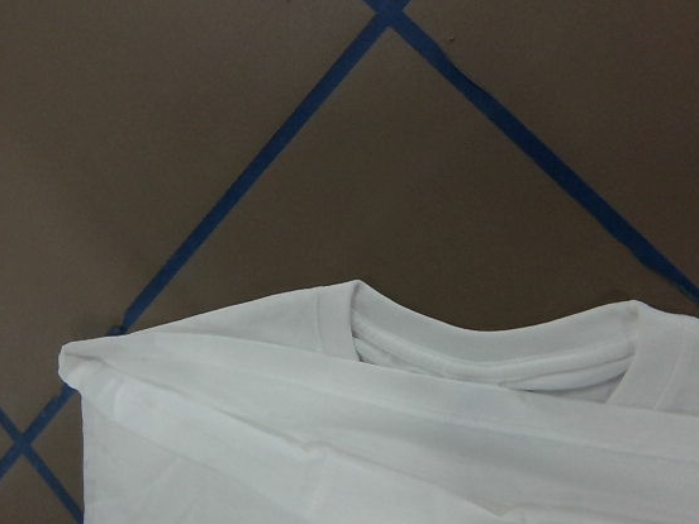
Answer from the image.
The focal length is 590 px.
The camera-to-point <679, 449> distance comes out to 282mm.
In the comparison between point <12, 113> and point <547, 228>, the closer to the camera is point <547, 228>.
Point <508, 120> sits 312mm from the camera.
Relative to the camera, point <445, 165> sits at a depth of 323mm.
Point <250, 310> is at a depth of 352mm.
